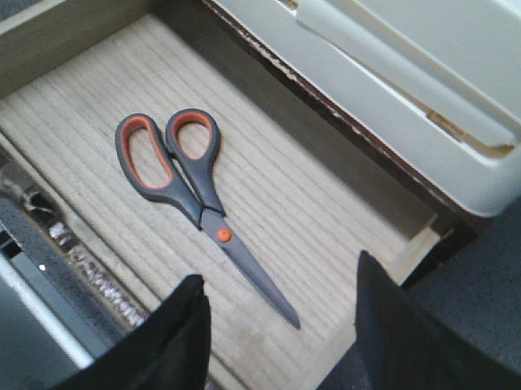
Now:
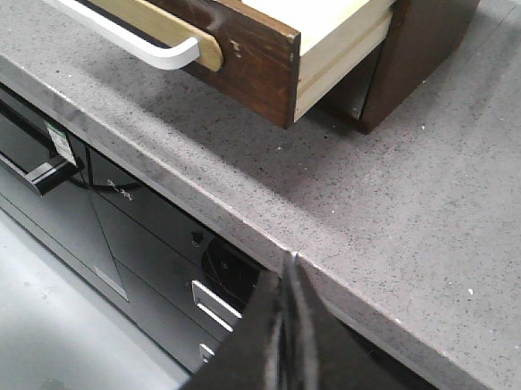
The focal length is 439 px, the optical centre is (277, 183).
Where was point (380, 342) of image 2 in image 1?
out of view
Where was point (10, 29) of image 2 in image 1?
out of view
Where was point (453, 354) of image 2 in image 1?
out of view
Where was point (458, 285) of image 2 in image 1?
out of view
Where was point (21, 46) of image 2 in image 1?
out of view
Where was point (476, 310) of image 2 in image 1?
out of view
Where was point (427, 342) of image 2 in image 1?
out of view
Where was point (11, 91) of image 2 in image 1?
out of view
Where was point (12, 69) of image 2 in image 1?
out of view
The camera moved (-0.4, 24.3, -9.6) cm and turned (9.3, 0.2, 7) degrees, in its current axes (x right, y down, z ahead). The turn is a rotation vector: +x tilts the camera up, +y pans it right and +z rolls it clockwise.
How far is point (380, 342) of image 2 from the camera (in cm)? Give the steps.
Match in image 1: out of view, so can't triangulate
Depth by eye ~ 37.5 cm
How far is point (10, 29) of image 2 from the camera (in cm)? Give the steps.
Match in image 1: out of view, so can't triangulate
Depth by eye ~ 55.0 cm
